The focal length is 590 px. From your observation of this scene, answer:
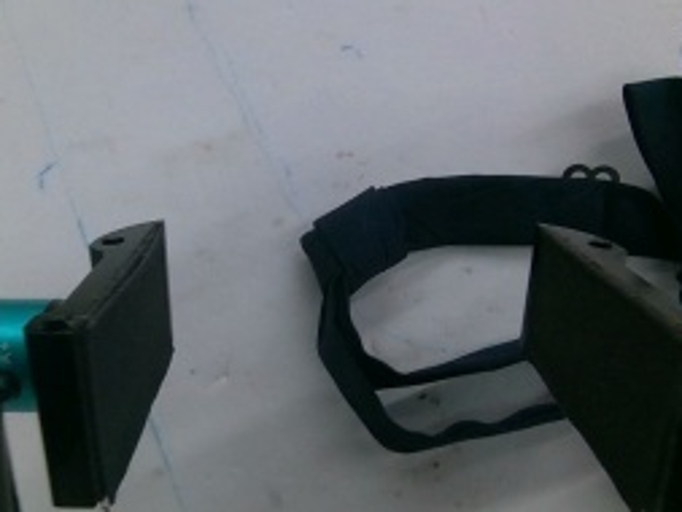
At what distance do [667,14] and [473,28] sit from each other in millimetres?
57

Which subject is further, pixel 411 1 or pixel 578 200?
pixel 411 1

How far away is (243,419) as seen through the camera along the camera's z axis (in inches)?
5.29

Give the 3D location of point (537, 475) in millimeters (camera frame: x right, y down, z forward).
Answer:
(43, 48, 134)

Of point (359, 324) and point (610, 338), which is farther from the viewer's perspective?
point (359, 324)

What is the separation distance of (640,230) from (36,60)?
0.558ft

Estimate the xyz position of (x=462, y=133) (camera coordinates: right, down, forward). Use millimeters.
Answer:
(33, -33, 161)

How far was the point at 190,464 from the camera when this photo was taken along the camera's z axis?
130mm

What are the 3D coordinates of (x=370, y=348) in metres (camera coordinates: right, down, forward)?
(0.007, 0.022, 0.141)

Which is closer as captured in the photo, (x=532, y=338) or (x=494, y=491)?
(x=532, y=338)

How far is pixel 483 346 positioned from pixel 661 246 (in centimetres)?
4.9

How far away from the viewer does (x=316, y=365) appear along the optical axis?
0.457 feet

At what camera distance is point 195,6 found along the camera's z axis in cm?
17.1

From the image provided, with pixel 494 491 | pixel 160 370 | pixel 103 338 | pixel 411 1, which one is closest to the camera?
pixel 103 338

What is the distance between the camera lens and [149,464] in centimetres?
13.0

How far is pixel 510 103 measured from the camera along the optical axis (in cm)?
16.5

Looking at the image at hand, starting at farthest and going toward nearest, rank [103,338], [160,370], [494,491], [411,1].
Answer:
1. [411,1]
2. [494,491]
3. [160,370]
4. [103,338]

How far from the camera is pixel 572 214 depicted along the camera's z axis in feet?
0.475

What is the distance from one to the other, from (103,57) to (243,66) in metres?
0.042

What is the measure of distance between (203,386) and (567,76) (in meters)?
0.130

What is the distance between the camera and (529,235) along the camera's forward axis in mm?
149

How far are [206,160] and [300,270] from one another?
4.0 cm

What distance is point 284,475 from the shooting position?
13.1 cm
